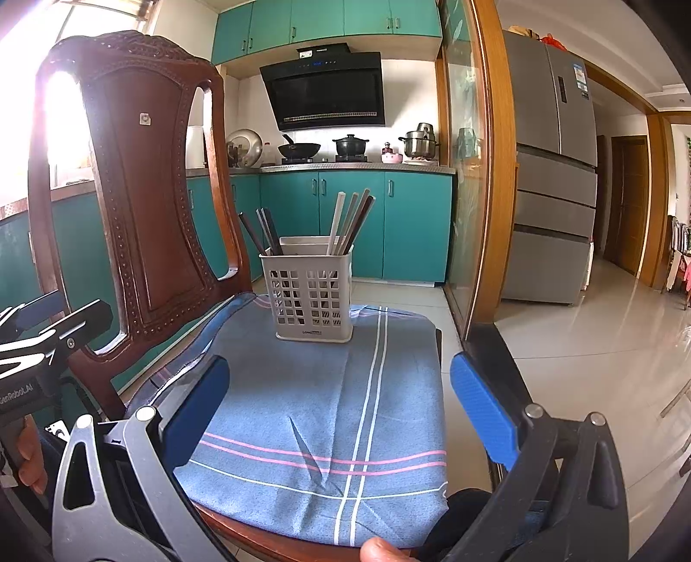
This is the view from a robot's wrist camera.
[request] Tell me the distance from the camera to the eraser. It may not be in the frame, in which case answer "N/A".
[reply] N/A
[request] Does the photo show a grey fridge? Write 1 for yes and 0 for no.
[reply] 1
